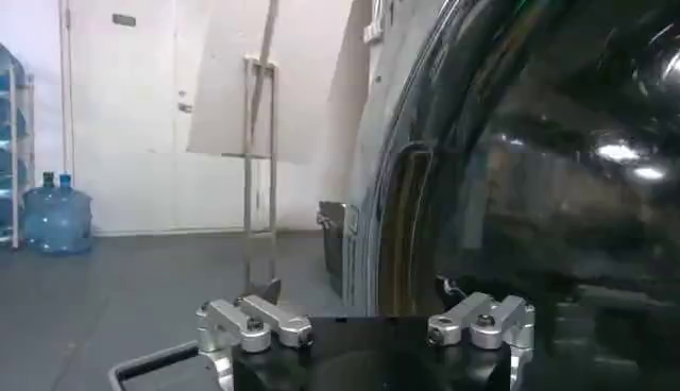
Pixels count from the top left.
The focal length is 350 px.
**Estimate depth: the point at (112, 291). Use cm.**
169.8 cm

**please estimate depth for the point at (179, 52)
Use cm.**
289.8 cm

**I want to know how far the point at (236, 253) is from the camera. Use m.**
2.547 m

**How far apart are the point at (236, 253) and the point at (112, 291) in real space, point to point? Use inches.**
36.2 in

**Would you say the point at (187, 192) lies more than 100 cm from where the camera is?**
Yes

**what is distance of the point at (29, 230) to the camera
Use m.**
2.252 m

